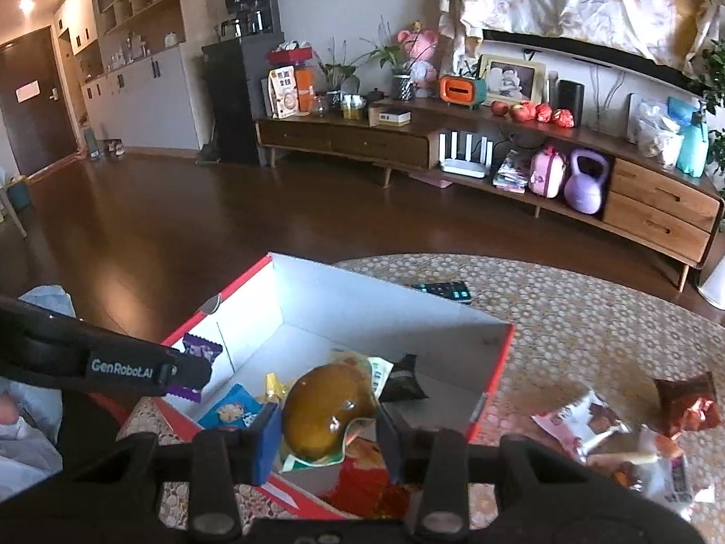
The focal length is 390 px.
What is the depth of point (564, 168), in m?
1.337
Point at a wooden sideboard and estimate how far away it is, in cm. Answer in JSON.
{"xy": [653, 222], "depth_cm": 112.2}
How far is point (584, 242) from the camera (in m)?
1.463
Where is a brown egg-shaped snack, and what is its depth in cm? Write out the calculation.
Pixel: (334, 394)
Endpoints: (289, 447), (361, 372)
Size in pixels = √((361 − 289)² + (447 − 372)²) = 104 px
True size ≈ 3.7 cm
Distance from the camera = focal length × true size / size in pixels = 390 × 3.7 / 104 = 13.9 cm
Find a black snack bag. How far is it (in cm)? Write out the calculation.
Pixel: (400, 388)
Endpoints: (400, 361), (403, 400)
Size in pixels = √((403 − 400)² + (400 − 361)²) = 39 px
True size ≈ 4.1 cm
Distance from the camera = focal length × true size / size in pixels = 390 × 4.1 / 39 = 41.0 cm
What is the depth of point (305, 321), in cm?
48.0
